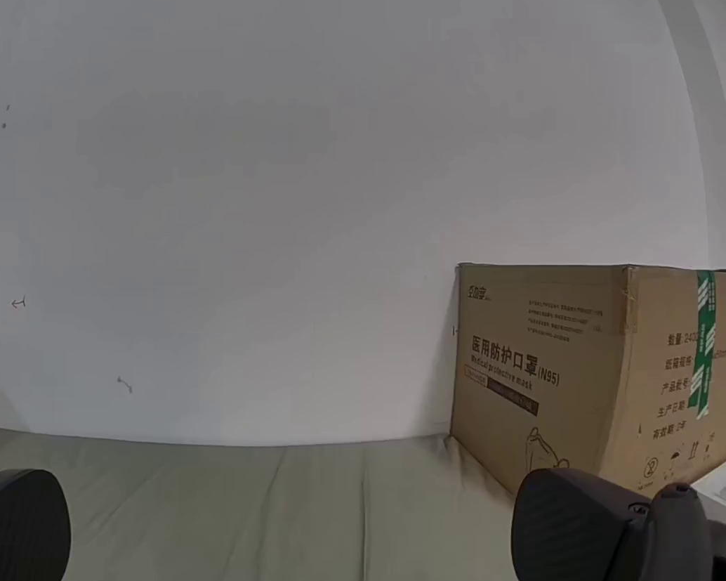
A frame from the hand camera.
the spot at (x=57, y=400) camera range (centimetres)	86.8
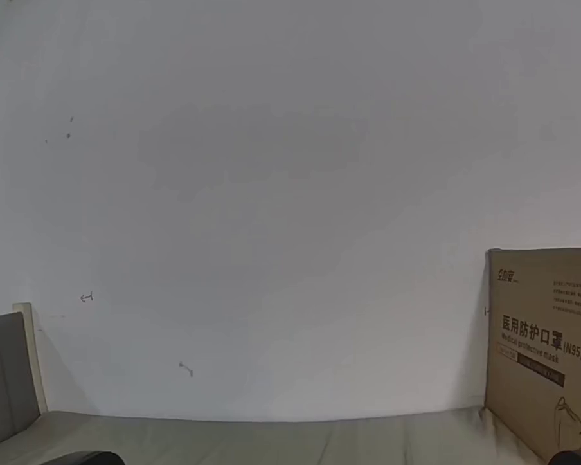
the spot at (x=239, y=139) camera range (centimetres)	106.2
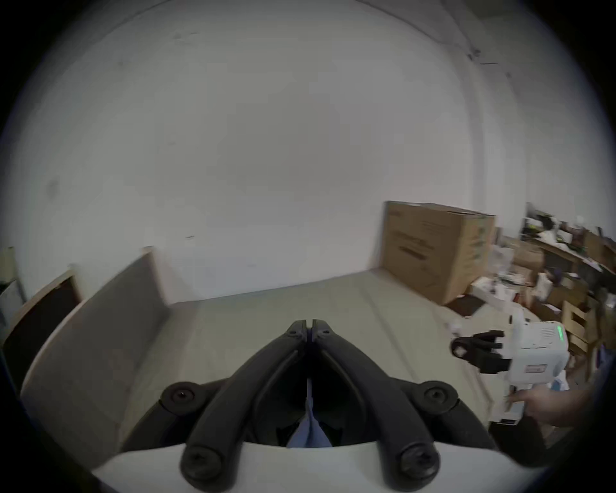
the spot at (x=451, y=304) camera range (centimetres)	79.2
